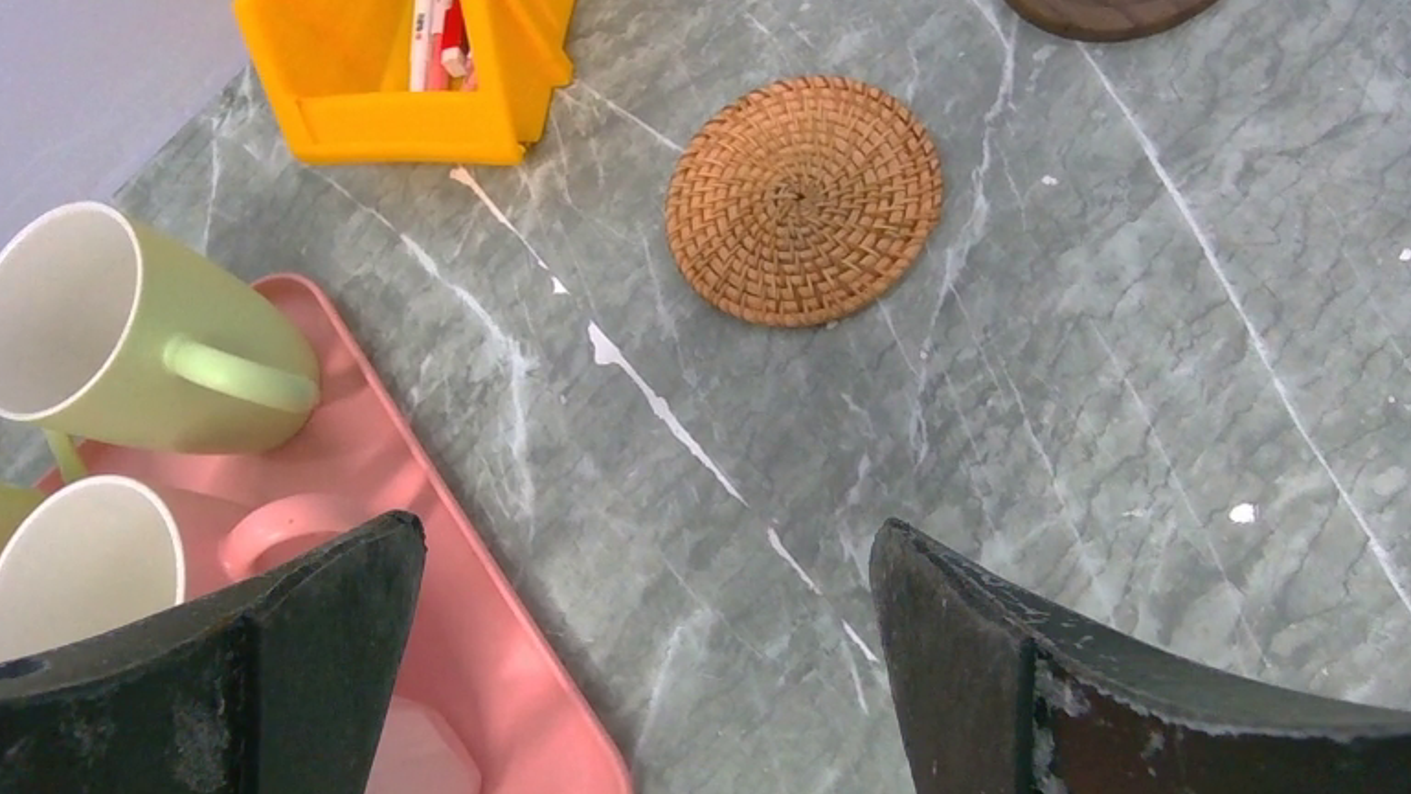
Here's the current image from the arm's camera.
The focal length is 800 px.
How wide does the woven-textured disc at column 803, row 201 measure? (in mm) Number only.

107

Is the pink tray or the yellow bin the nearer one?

pink tray

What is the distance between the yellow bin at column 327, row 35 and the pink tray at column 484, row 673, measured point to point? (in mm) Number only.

294

